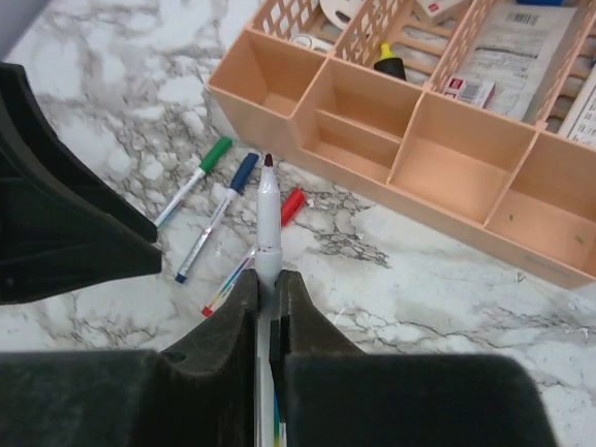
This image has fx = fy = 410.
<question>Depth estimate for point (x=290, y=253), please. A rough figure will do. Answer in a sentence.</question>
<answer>Point (x=290, y=253) has a depth from the camera of 37 cm.</answer>
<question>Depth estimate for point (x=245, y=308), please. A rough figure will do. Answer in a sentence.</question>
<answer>Point (x=245, y=308) has a depth from the camera of 10 cm.</answer>
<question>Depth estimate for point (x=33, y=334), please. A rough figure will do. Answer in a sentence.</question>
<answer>Point (x=33, y=334) has a depth from the camera of 38 cm.</answer>
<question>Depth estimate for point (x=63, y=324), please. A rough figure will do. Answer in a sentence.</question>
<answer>Point (x=63, y=324) has a depth from the camera of 38 cm.</answer>
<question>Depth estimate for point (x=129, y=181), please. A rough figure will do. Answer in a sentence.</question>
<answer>Point (x=129, y=181) has a depth from the camera of 42 cm.</answer>
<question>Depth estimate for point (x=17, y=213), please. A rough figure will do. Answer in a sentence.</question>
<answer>Point (x=17, y=213) has a depth from the camera of 18 cm.</answer>
